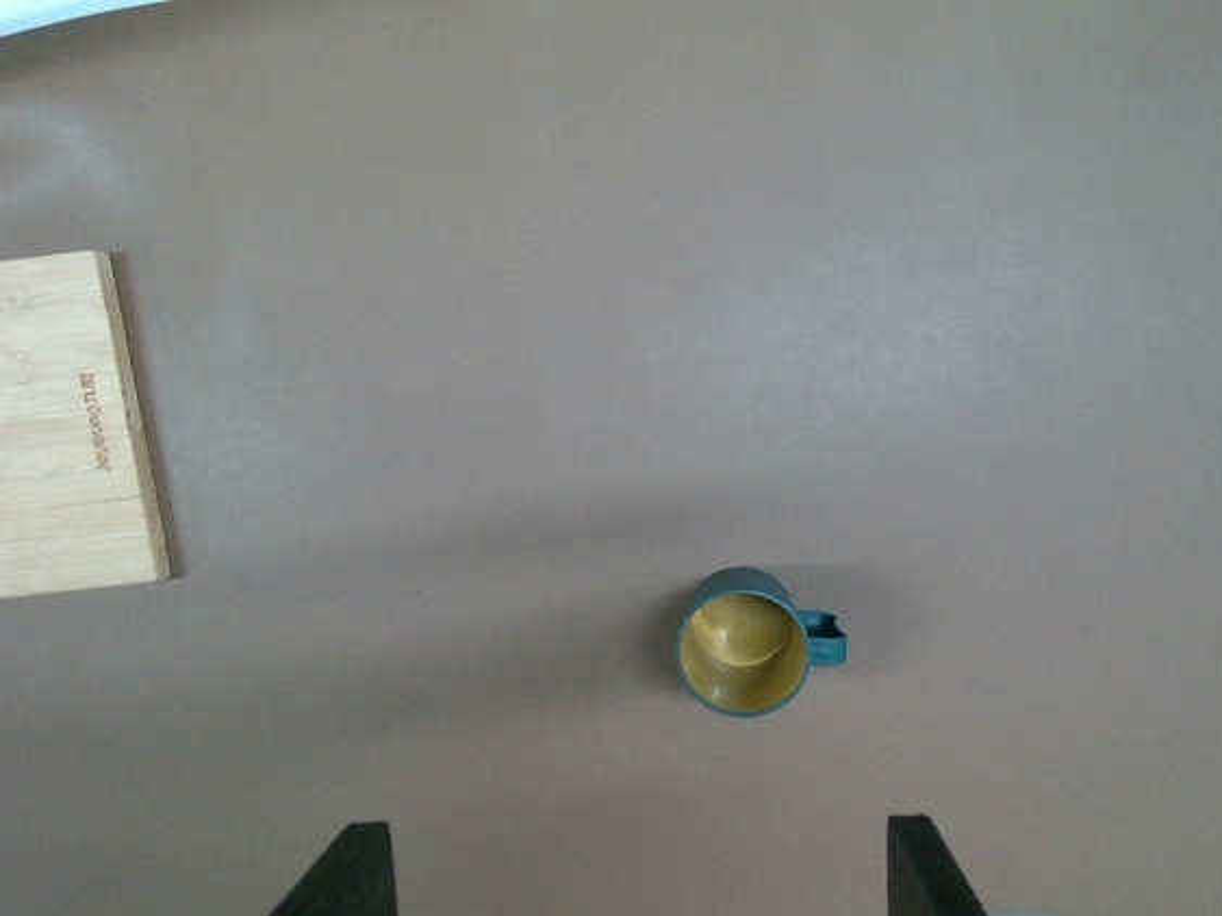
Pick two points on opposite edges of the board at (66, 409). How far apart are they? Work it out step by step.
Real size ≈ 23.7 cm
Opposite edges: (50, 258), (85, 586)
Size in the image = √((85 − 50)² + (586 − 258)²) = 330 px
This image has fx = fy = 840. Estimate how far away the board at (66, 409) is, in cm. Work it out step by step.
Distance = focal length × real size ÷ size in the image = 840 × 23.7 ÷ 330 = 60.3 cm
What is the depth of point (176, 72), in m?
0.585
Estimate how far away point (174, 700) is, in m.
0.643
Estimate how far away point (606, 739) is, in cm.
62.8
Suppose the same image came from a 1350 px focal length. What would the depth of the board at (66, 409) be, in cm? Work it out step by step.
Distance = focal length × real size ÷ size in the image = 1350 × 23.7 ÷ 330 = 97.0 cm
